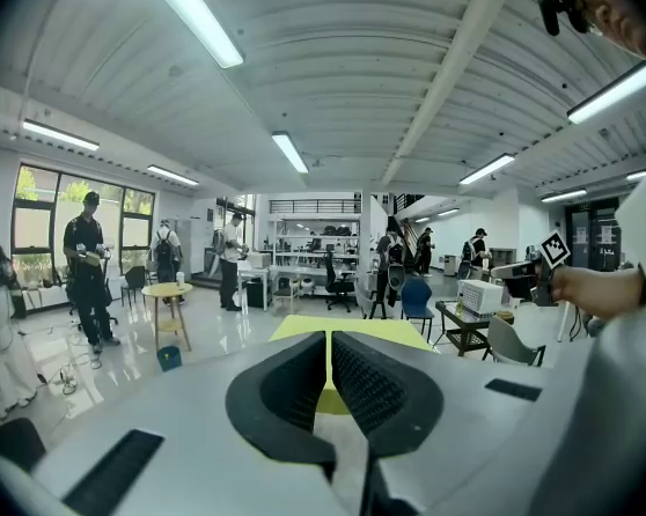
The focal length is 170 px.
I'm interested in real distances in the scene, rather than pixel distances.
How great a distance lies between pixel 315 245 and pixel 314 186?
170.9cm

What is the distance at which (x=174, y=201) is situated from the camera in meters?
4.50

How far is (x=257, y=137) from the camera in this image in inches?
100.05

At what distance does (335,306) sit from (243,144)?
3.89m

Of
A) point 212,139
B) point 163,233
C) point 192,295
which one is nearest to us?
point 212,139

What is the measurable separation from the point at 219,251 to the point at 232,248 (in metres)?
0.36

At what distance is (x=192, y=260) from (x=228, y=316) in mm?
3687

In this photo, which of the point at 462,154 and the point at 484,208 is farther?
the point at 484,208

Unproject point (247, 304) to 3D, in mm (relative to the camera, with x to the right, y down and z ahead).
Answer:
(-1723, 1080, 3804)

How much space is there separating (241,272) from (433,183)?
5.53 meters

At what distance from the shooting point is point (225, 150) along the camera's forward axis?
2902 millimetres

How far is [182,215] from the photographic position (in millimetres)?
4896

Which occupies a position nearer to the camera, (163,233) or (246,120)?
(246,120)

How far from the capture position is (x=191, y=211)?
526.5 cm

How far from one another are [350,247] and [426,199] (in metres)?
3.53

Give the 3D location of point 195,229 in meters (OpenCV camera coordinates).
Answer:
(-4.526, -0.952, 5.418)

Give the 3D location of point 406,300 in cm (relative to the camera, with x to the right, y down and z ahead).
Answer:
(134.4, 69.3, 264.3)

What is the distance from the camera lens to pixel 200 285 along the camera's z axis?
16.393 feet

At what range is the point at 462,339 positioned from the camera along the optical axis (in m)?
1.43

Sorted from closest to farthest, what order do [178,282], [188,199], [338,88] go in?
[338,88] < [178,282] < [188,199]

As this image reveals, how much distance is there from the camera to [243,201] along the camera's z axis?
659.2cm

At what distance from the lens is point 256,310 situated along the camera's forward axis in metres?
3.55

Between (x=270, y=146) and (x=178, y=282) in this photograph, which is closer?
(x=178, y=282)
